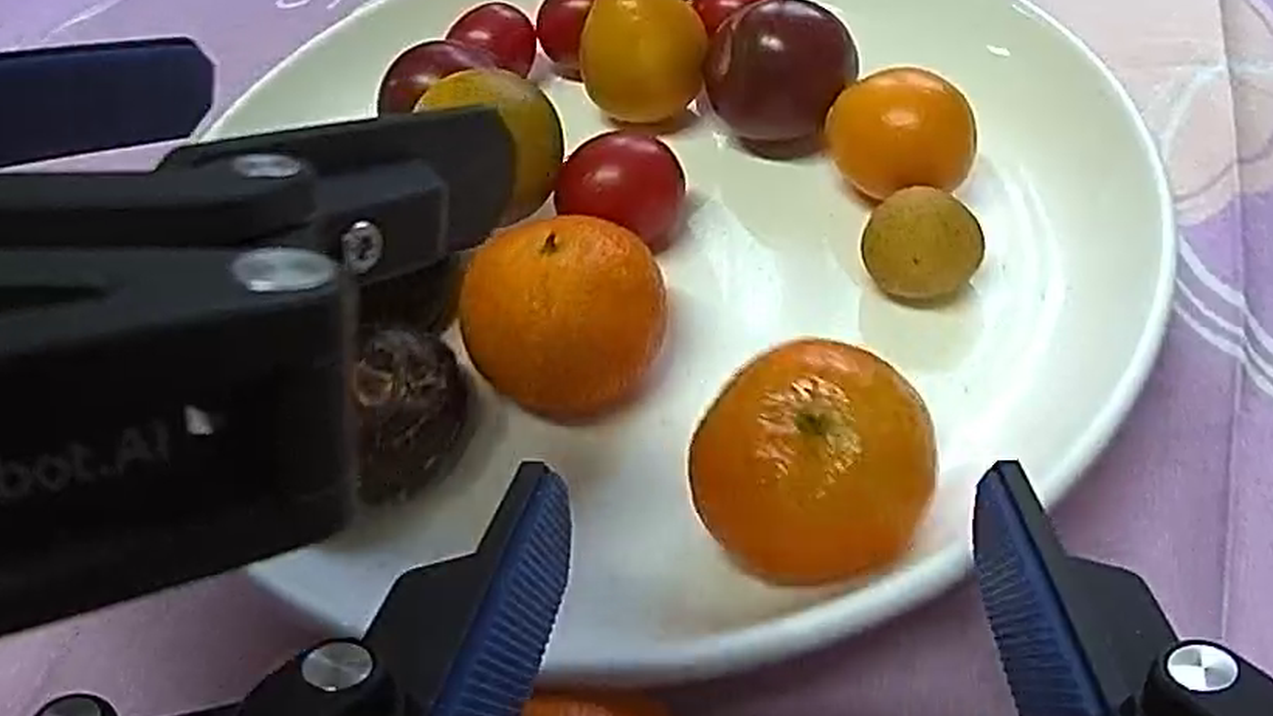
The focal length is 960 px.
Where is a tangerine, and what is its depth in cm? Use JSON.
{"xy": [816, 442], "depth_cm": 15.7}
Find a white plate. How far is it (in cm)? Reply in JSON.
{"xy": [1031, 364], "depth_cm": 19.7}
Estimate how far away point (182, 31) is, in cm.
34.5
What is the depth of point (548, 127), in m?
0.216
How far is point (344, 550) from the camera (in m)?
0.166
